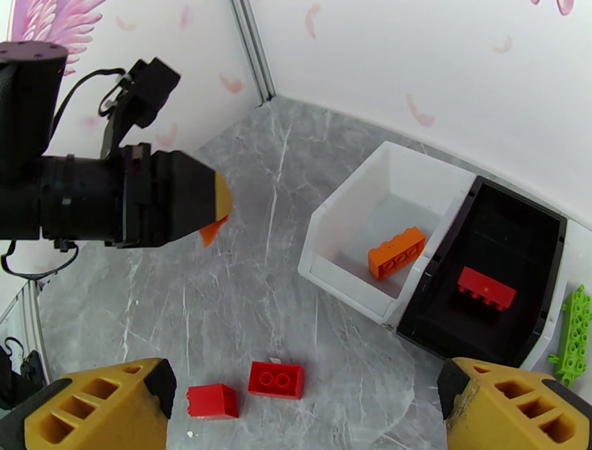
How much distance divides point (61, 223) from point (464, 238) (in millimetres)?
364

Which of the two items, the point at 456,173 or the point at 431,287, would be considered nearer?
the point at 431,287

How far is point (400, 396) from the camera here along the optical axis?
24.5 cm

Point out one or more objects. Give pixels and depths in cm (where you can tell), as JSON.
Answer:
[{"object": "green brick", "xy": [573, 334]}, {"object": "black bin", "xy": [533, 229], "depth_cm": 26.4}, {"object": "red brick", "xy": [484, 287], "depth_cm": 25.9}]

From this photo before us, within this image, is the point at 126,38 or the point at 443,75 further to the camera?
the point at 126,38

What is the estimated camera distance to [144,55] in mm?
486

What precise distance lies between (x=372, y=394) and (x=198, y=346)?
197mm

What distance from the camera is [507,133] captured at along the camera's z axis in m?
0.36

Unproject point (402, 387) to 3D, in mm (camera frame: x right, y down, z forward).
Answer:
(93, 150, 251)

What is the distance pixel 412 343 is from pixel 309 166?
1.042 ft

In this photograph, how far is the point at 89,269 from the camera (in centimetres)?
44.1

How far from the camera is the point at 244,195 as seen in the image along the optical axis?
468 millimetres

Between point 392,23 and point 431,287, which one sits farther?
point 392,23

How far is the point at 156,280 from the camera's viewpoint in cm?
39.5

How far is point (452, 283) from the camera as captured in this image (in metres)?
0.30

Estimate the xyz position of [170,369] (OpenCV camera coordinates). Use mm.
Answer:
(-45, 49, 90)

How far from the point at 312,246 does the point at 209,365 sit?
6.83 inches

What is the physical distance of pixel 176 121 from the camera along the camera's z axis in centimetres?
61.3
